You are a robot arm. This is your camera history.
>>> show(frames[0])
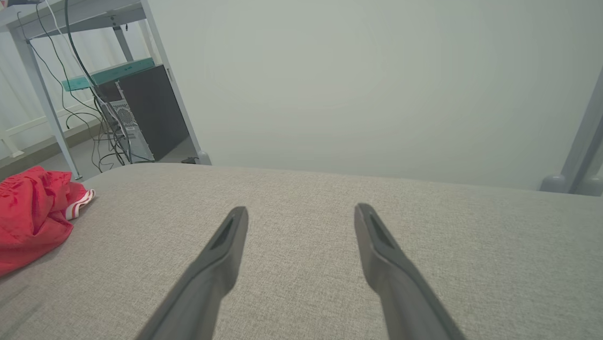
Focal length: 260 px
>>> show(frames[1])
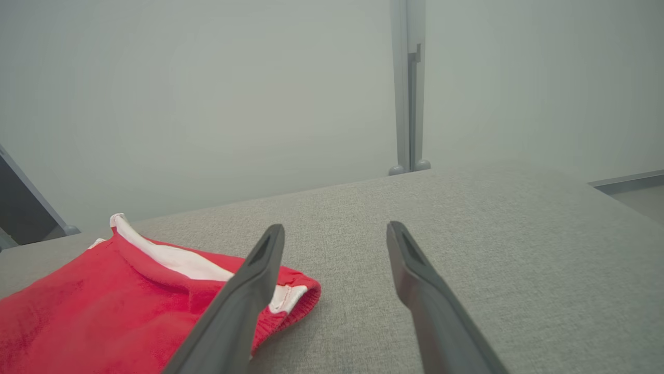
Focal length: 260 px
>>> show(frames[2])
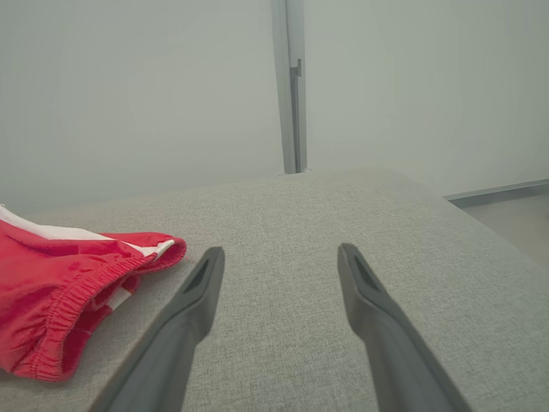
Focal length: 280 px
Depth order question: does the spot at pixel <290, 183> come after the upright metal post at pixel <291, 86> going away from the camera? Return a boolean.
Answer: False
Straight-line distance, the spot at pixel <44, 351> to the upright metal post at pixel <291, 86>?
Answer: About 0.629 m.
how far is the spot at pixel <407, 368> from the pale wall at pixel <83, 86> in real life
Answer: About 0.715 m.
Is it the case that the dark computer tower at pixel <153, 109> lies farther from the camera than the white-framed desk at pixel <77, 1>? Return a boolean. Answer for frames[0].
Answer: True
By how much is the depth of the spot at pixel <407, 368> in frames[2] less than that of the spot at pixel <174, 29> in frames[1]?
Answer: 0.414 m.
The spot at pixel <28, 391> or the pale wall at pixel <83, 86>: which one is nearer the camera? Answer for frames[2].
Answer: The spot at pixel <28, 391>.
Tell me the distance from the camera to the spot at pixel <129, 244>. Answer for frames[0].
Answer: About 0.305 m.
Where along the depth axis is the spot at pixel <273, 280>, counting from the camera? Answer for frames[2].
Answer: About 0.252 m.
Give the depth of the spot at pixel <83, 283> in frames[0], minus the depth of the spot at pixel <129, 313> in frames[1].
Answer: 0.068 m.
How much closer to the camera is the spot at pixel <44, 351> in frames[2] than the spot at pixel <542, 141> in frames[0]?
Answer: 0.328 m.
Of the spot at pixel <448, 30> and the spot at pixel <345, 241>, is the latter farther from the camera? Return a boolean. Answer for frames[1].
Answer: False
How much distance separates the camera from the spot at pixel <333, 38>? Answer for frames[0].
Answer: About 0.537 m.
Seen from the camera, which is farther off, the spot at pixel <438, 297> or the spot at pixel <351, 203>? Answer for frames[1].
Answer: The spot at pixel <351, 203>.
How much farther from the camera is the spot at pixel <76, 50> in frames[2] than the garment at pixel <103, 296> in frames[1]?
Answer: 0.321 m.
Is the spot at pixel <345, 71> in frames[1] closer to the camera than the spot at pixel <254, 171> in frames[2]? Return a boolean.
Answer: True
